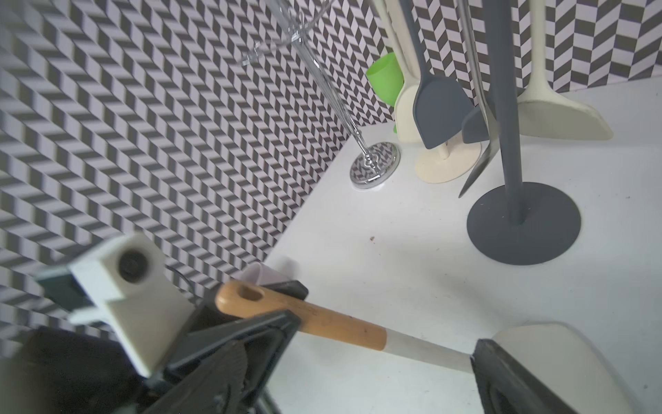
To aim at the spatula at (442, 104), where should the TCP go, across and up or down?
right by 16 cm and up by 7 cm
Estimate how much forward motion is left before the fingertips come level with the spatula at (442, 104).
35 cm
